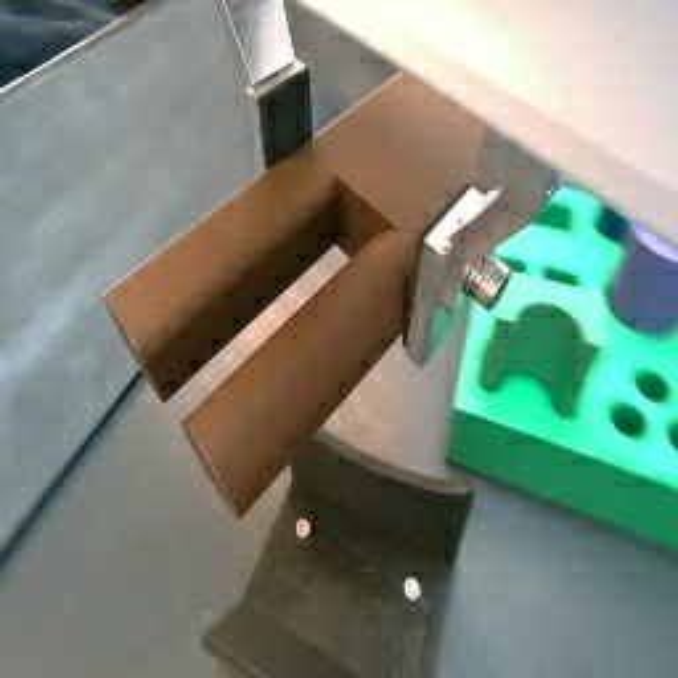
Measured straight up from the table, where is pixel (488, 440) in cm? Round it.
3
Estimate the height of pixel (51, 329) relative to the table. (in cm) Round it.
5
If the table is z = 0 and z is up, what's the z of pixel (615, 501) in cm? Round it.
2
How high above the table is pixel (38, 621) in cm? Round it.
0
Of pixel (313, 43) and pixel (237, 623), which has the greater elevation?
pixel (313, 43)
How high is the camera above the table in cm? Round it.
28
